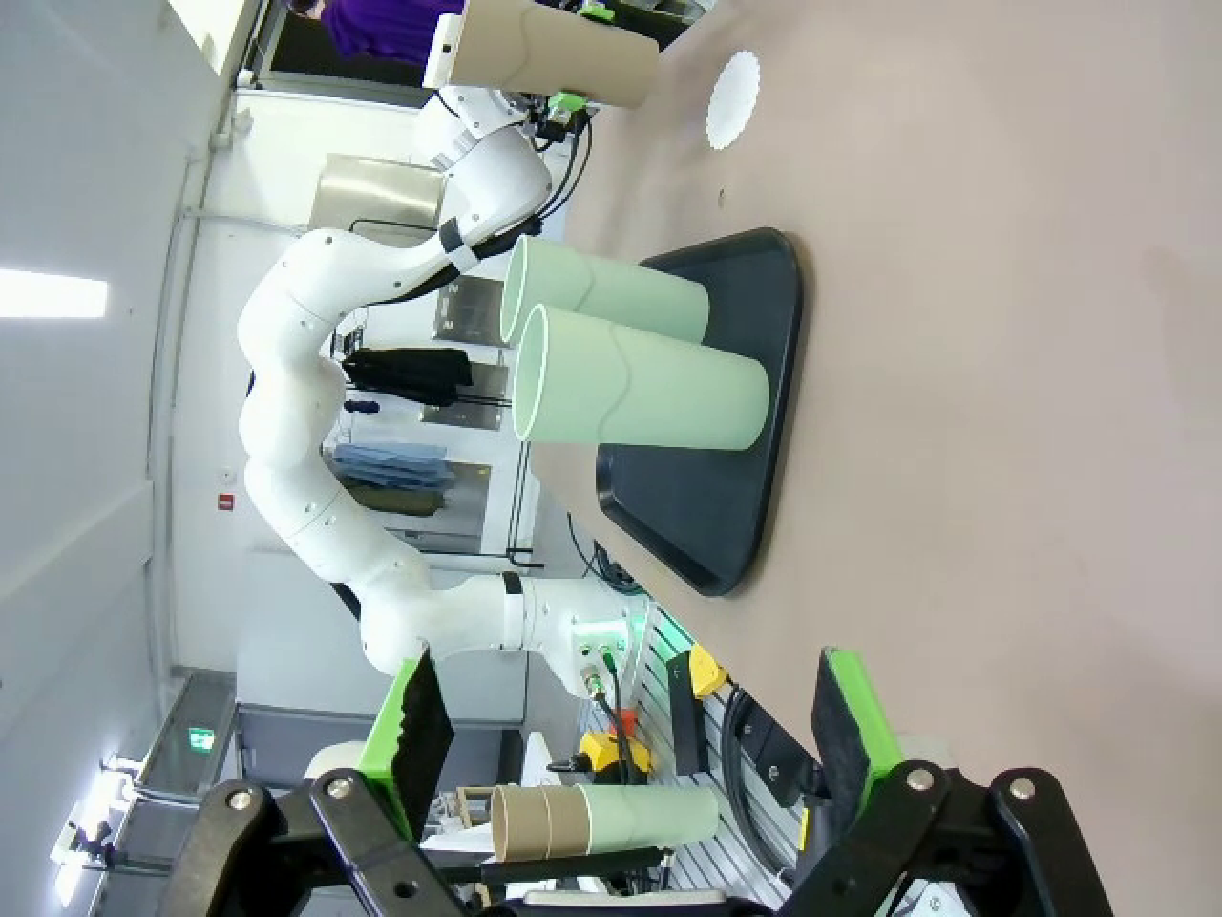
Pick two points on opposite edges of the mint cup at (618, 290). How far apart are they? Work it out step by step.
Actual size ~ 16.7 cm
Edge pixels: (503, 290), (705, 290)
Size in the image = 705 - 503 = 202 px
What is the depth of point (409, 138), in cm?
390.1
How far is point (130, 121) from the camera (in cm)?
245.4
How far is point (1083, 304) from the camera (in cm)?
22.9
